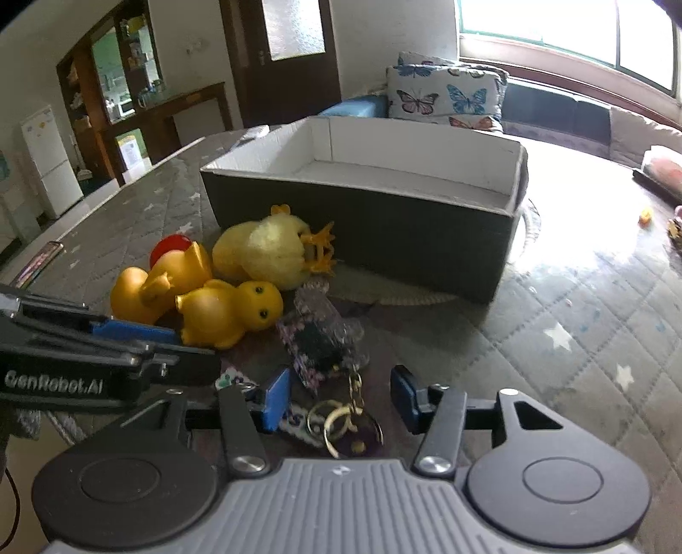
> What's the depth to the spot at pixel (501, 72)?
1207 millimetres
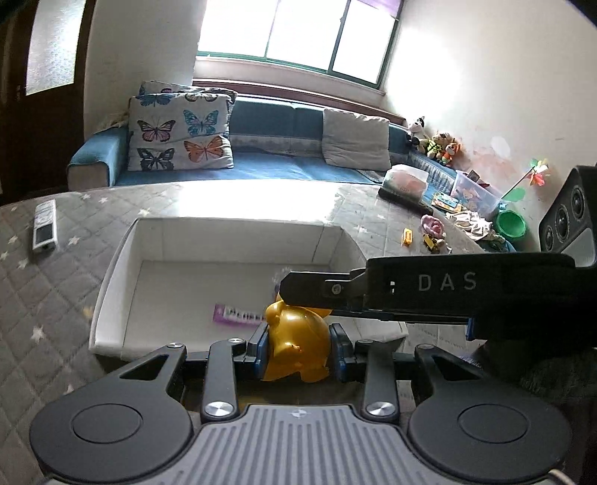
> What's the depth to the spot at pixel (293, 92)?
1971 millimetres
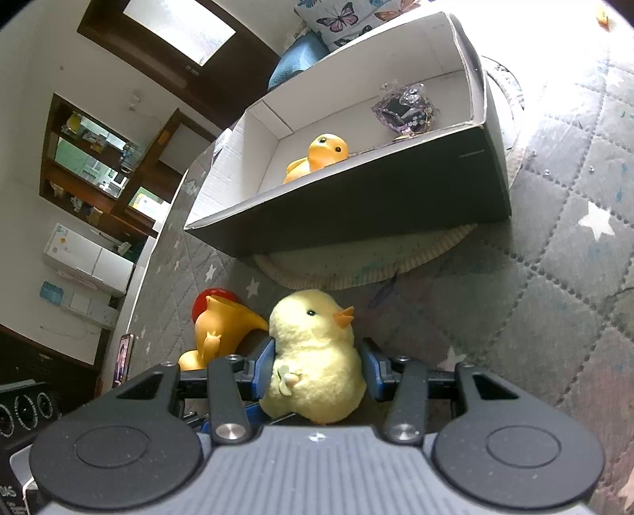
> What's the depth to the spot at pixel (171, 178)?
2720 millimetres
